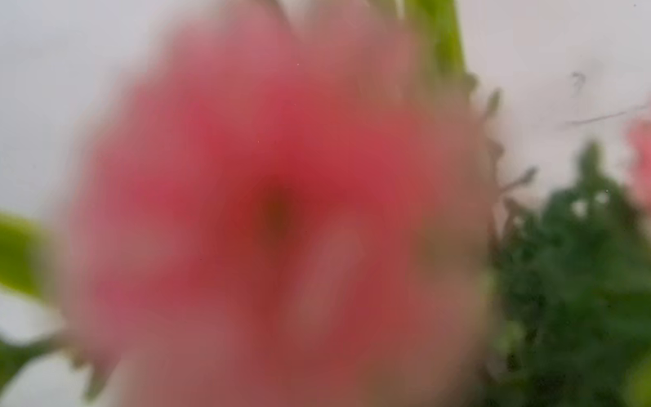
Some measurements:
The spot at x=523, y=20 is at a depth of 18.5 cm.
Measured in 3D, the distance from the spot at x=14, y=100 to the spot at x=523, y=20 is 16.1 cm.
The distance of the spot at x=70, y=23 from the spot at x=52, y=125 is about 2.8 cm.
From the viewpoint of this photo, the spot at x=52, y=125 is 15.8 cm away.
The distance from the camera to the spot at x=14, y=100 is 15.7 cm.
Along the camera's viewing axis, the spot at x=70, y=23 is 16.1 cm out.
